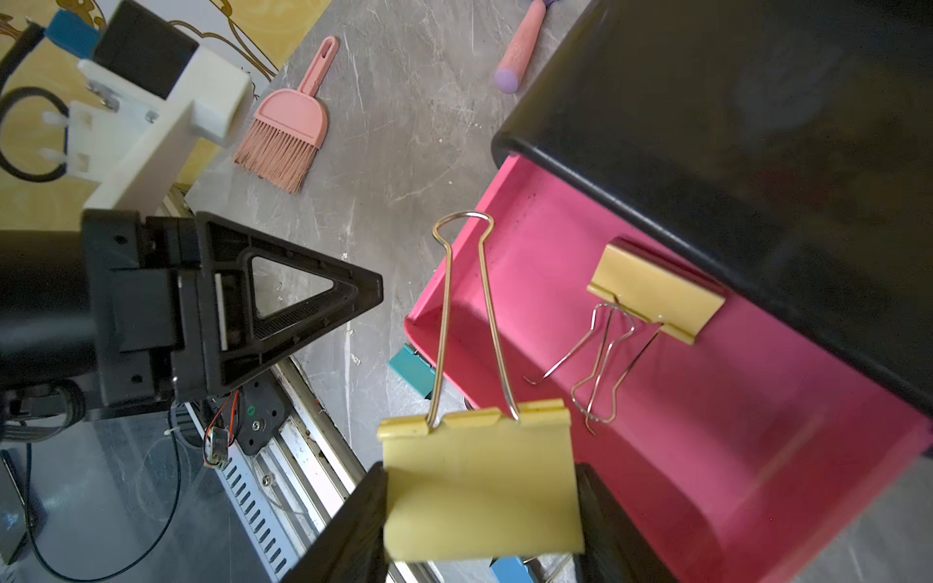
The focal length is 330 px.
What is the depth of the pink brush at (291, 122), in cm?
42.0
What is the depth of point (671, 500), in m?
0.145
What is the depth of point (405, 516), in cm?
8.2
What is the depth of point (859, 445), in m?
0.108
